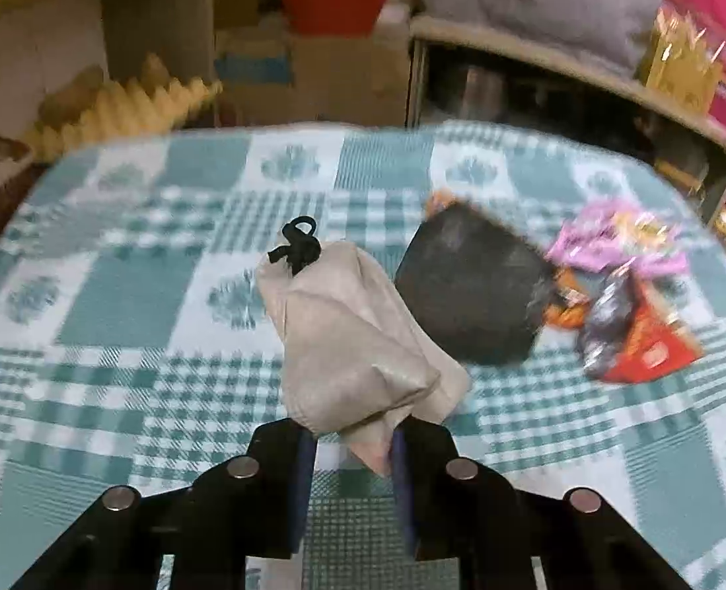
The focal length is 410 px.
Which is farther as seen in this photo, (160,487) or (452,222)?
(452,222)

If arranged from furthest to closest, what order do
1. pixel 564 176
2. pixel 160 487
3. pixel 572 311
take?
pixel 564 176 > pixel 572 311 > pixel 160 487

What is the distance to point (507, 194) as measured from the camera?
0.331 metres

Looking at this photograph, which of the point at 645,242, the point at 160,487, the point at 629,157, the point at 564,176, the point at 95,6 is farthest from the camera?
the point at 629,157

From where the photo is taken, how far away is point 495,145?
0.374 meters

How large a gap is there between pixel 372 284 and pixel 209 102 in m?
0.645

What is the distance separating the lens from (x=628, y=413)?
0.616 feet

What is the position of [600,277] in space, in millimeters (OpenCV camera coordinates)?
(175, -13, 265)

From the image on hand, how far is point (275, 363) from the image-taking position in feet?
0.656

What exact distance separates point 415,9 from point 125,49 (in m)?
0.657

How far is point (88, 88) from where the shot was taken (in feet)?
1.725

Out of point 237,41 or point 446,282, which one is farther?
point 237,41

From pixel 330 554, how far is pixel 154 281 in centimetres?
18.7

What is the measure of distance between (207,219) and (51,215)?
0.507 feet

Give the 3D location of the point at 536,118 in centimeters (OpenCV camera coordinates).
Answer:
(41.4, -41.7, 84.5)

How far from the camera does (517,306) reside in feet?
0.600

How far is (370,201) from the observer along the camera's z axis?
0.304 metres

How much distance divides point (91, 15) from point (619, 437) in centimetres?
97.1

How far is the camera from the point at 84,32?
1.723 ft

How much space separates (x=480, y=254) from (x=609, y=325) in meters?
0.088

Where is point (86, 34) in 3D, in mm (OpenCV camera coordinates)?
(-532, -506, 532)

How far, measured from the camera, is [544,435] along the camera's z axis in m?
0.180

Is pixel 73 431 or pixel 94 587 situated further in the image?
pixel 73 431
